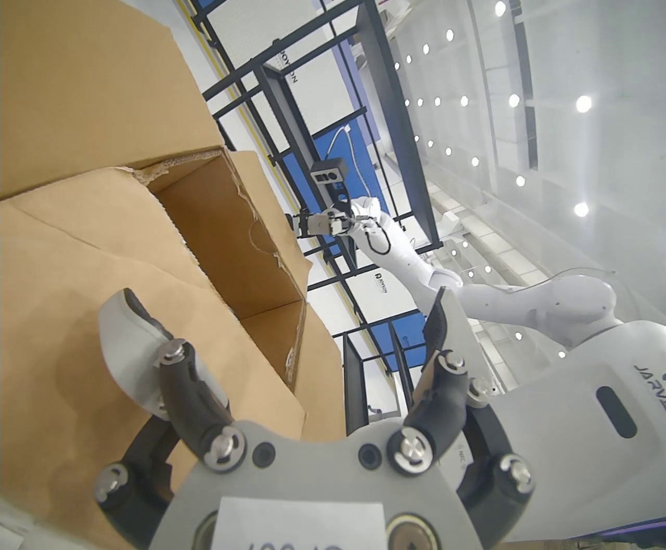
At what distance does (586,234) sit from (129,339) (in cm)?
594.2

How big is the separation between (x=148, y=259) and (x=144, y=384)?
0.087 meters

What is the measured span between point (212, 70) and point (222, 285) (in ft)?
9.272

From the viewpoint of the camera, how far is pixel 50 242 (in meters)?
0.097

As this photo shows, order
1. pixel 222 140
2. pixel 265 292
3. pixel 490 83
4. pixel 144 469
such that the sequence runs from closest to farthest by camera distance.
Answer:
pixel 144 469
pixel 222 140
pixel 265 292
pixel 490 83

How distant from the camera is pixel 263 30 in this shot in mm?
2186

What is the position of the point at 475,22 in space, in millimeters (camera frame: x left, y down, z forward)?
(-2425, -3970, 3454)

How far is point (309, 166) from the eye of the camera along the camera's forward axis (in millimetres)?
848

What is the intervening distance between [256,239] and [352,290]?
3.453 metres

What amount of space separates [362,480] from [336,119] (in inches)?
120.81

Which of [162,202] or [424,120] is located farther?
[424,120]

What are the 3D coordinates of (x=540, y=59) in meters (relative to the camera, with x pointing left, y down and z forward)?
(-3.103, -3.063, 3.074)

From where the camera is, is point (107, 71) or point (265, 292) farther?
point (265, 292)

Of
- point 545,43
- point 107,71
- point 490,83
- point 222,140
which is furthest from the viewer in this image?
point 490,83

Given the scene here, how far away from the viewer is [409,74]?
454.6 cm

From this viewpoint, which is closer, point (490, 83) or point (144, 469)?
point (144, 469)

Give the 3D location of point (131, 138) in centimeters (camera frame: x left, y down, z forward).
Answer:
(11.9, -9.0, 15.2)

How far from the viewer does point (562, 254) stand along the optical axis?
414.1 centimetres

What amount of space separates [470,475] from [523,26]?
17.205 feet

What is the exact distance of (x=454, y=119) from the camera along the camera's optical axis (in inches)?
186.74

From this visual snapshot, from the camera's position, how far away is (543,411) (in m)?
0.348

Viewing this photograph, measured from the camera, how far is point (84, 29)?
12.7 centimetres

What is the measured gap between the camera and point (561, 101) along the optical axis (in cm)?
327.4
